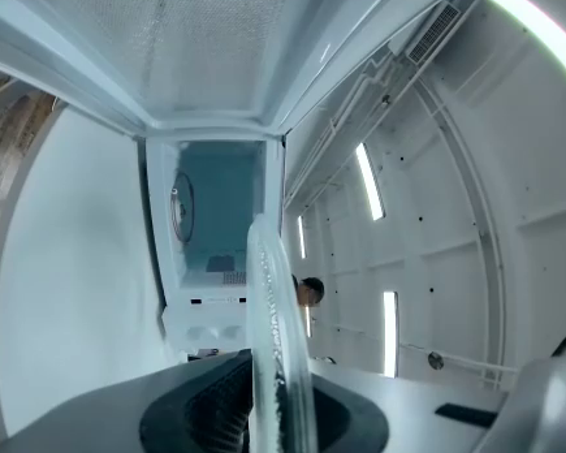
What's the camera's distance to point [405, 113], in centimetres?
278
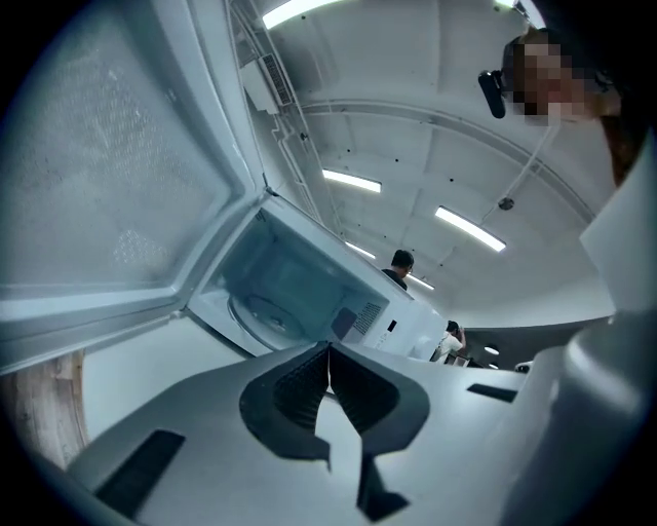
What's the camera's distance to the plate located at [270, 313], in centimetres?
36
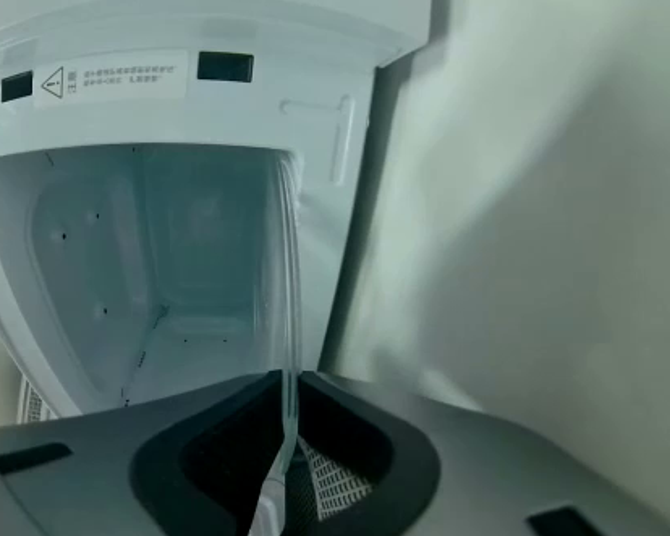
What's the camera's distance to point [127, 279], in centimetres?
25
